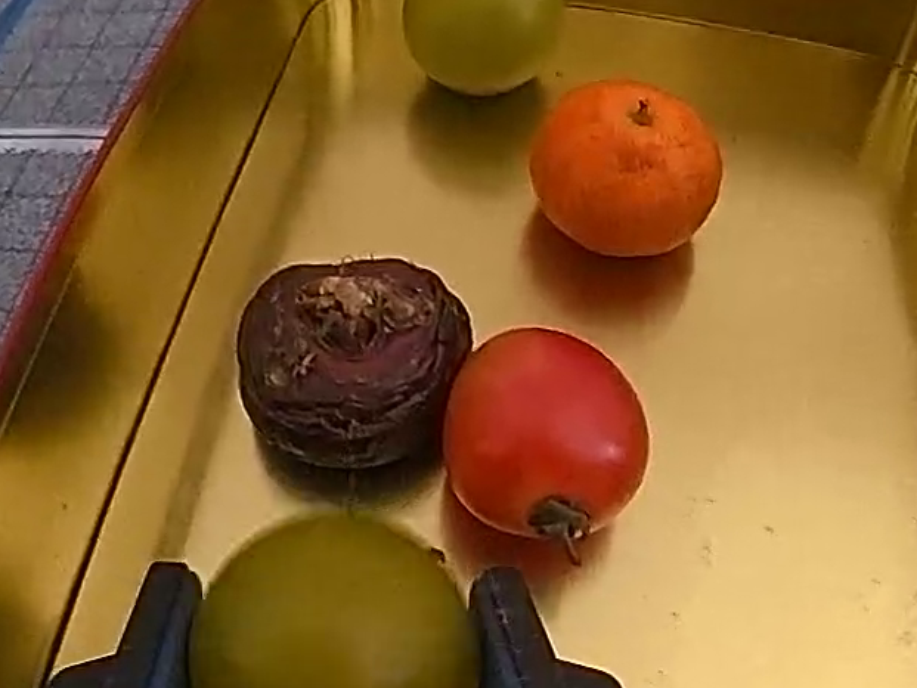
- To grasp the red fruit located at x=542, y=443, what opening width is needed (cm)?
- 3.2 centimetres
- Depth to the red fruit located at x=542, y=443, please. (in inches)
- 5.0 inches
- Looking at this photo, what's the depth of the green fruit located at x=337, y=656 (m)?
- 0.096 metres
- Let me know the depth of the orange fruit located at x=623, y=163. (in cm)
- 15.9 centimetres
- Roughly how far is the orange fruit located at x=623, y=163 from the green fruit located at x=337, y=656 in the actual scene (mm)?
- 107 millimetres
